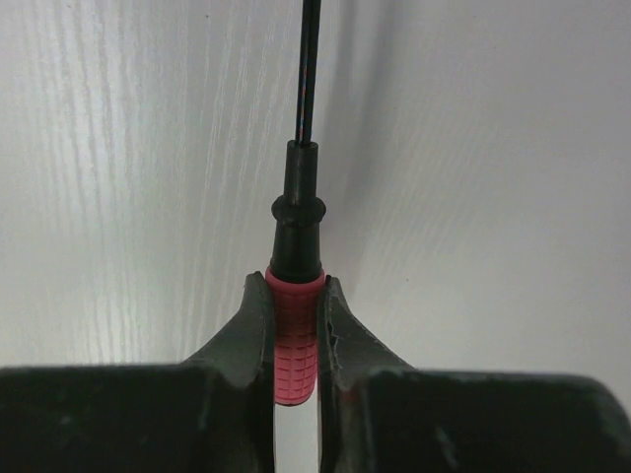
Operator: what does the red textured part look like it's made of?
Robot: plastic or rubber
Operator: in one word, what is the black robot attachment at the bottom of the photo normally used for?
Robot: gripping
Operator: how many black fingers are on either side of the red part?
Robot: two
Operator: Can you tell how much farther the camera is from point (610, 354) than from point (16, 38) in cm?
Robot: 9.7cm
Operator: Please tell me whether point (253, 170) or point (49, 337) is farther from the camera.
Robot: Point (49, 337)
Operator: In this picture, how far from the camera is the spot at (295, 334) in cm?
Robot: 9.3cm
